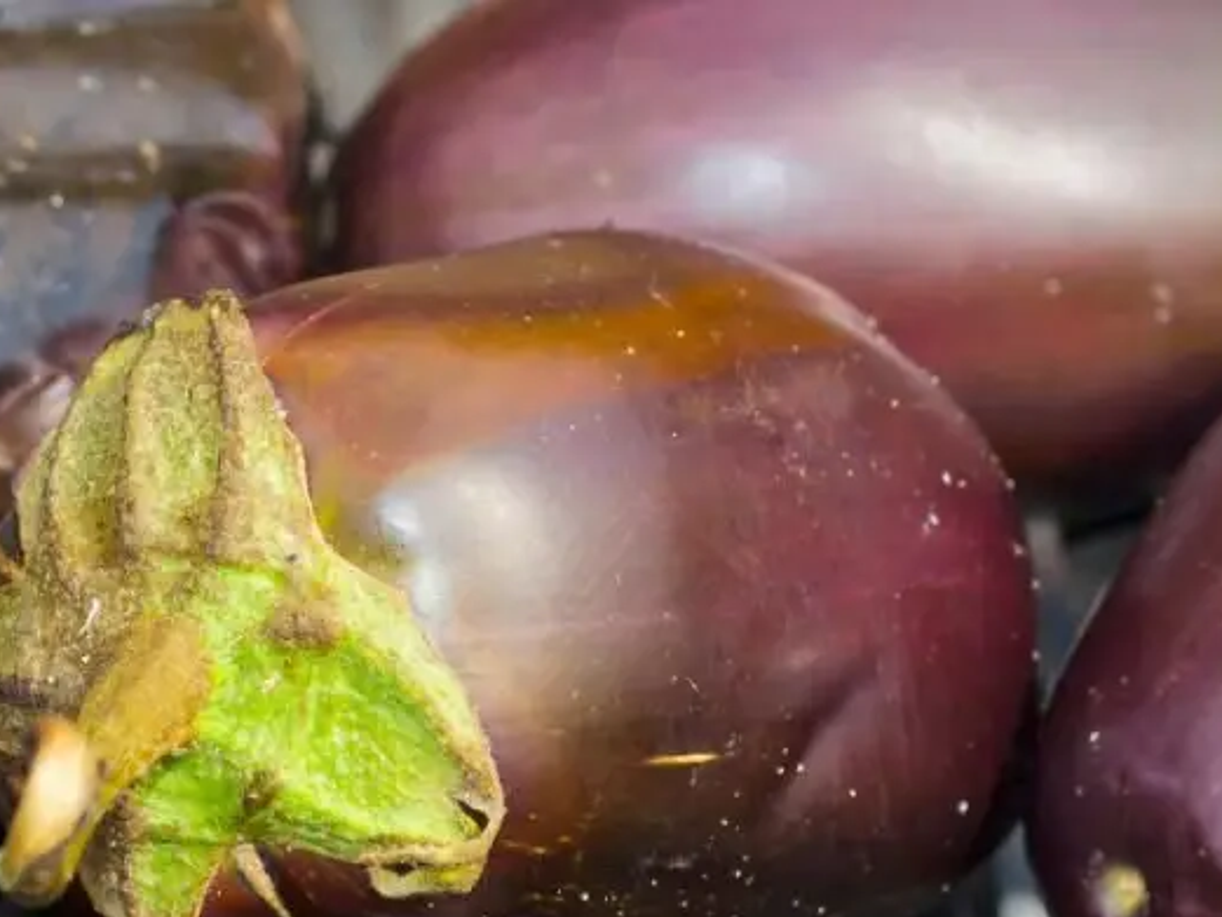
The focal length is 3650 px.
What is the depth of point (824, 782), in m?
0.41
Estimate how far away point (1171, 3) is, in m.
0.45
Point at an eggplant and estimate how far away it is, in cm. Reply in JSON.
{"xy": [510, 646], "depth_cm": 38.4}
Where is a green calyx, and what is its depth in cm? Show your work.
Location: (205, 660)
Edge pixels: (85, 381), (388, 894)
Apparent span = √((388 − 85)² + (894 − 381)²) = 596 px
True span ≈ 6.3 cm
Depth = focal length × true span ÷ apparent span = 3650 × 6.3 ÷ 596 = 38.6 cm
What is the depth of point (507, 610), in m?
0.38
